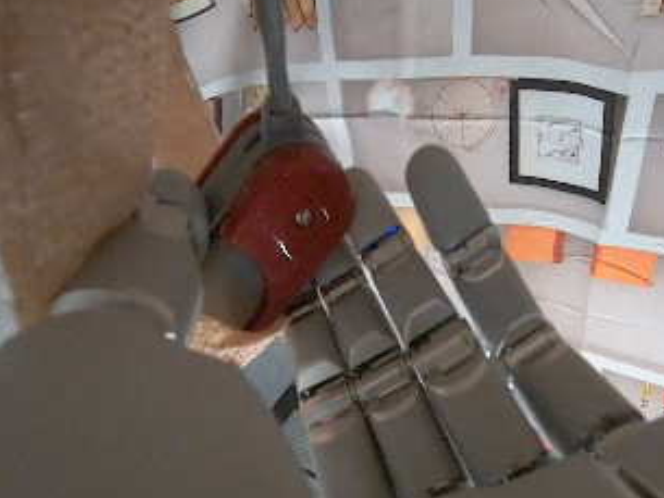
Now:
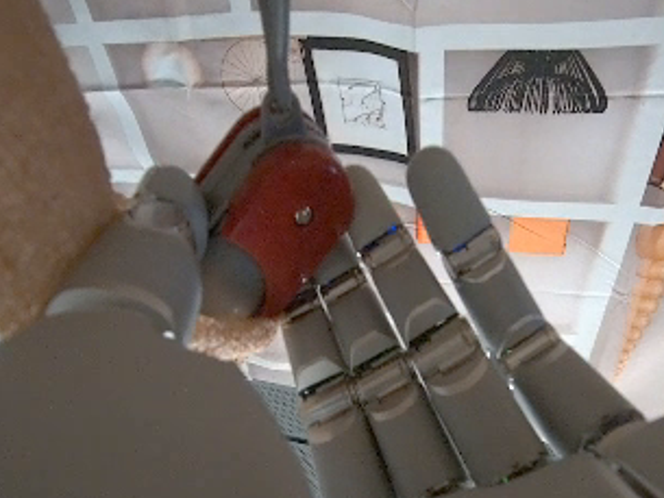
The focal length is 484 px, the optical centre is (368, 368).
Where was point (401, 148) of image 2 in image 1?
[592, 184]
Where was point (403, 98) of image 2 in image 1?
[604, 137]
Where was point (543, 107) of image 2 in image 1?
out of view
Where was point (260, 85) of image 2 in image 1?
[462, 120]
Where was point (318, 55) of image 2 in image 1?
[525, 95]
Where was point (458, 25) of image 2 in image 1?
out of view
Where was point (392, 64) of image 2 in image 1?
[599, 105]
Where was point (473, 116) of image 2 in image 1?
out of view
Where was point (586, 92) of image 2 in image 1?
out of view
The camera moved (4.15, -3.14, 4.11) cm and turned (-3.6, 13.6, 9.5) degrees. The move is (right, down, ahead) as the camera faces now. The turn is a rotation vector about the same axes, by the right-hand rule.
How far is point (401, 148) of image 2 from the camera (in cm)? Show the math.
In image 1: (592, 184)
Lens distortion: small, but non-square pixels can throw off triangulation
Depth ≈ 47.6 cm
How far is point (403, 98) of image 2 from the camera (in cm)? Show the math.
In image 1: (604, 137)
Lens distortion: small, but non-square pixels can throw off triangulation
Depth ≈ 43.8 cm
